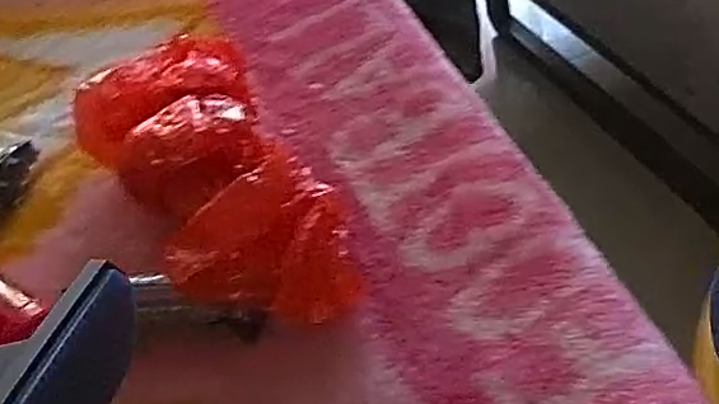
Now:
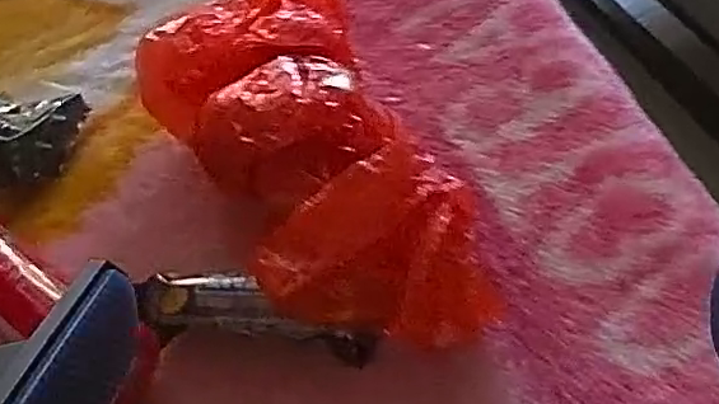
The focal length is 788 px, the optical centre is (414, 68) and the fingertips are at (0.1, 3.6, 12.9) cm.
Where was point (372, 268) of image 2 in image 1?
[257, 260]
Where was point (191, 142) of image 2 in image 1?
[119, 172]
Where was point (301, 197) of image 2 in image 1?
[197, 205]
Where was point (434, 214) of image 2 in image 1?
[305, 214]
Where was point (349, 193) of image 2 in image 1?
[236, 200]
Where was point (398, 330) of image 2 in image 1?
[278, 309]
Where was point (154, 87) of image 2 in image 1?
[89, 129]
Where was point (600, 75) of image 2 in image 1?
[461, 100]
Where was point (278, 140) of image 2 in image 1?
[180, 161]
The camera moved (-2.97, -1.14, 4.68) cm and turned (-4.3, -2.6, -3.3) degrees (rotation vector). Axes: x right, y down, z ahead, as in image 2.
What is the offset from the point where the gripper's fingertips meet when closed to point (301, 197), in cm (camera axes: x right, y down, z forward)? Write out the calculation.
Match in image 1: (197, 205)
Lens distortion: too large to triangulate
Depth ≈ 19.9 cm
Right of the camera = (x - centre x) * depth / focal length = (301 - 414) * 19.9 / 788 = -2.9 cm
Down from the camera = (y - centre y) * depth / focal length = (197 - 68) * 19.9 / 788 = 3.3 cm
Offset = (right, down, depth) - fingertips = (-2.9, 3.3, 19.9) - (0.1, 3.6, 12.9) = (-3.0, -0.3, 7.0) cm
Would closing now pinch that exact spot? no
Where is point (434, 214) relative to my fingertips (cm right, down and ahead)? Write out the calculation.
Match in image 1: (305, 214)
Lens distortion: small
With the camera's turn undone = (305, 214) rotated by (4.3, 2.6, 3.3) degrees = (336, 148)
Shift in x = 336 - 434 = -98 px
Pixels from centre = 336 - 414 = -78 px
Depth = (focal length * move right - pixels from centre * move ahead) / shift = (788 * (-2.97) - (-78) * 4.68) / (-98) = (-2340.36 - (-365.04)) / (-98) = -1975.32 / (-98) = 20.2 cm
Right of the camera = (x - centre x) * depth / focal length = (434 - 414) * 20.2 / 788 = 0.5 cm
Down from the camera = (y - centre y) * depth / focal length = (214 - 68) * 20.2 / 788 = 3.7 cm
Offset = (right, down, depth) - fingertips = (0.5, 3.7, 20.2) - (0.1, 3.6, 12.9) = (0.4, 0.1, 7.3) cm
Would closing now pinch that exact spot? no
